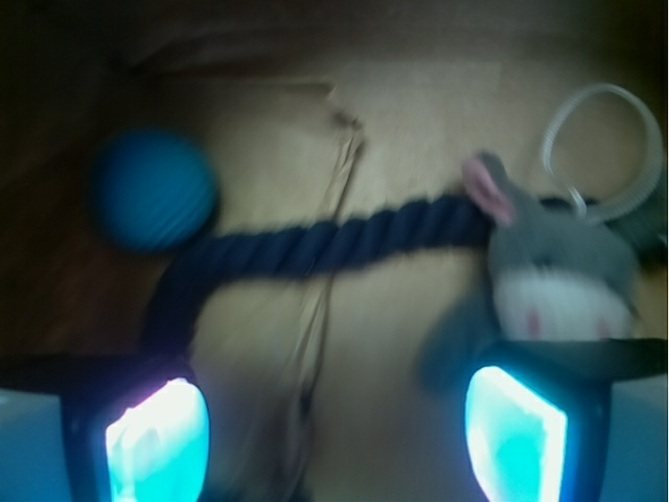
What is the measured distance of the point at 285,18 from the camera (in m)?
0.119

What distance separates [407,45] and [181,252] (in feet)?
0.366

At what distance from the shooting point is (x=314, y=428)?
12.9 centimetres

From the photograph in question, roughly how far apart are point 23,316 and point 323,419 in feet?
0.372

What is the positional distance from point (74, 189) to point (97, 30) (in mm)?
55

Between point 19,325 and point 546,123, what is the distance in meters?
0.198

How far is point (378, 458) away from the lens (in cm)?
12.5

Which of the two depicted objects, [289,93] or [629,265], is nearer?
[629,265]

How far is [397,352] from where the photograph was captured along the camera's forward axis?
12.5 centimetres

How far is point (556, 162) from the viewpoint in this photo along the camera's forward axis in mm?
117

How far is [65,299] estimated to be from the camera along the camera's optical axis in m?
0.125

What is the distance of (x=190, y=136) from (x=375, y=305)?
9.6cm

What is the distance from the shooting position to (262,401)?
0.129 meters

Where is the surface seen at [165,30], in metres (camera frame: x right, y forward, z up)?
(-0.053, 0.114, 0.078)

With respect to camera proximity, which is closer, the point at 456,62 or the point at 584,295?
the point at 584,295

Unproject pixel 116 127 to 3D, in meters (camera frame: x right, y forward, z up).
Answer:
(-0.078, 0.129, 0.050)

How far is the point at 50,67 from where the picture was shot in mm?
96

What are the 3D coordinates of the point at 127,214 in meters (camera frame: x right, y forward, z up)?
(-0.060, 0.106, 0.013)

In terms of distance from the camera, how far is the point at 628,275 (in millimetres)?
81

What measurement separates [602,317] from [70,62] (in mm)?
166
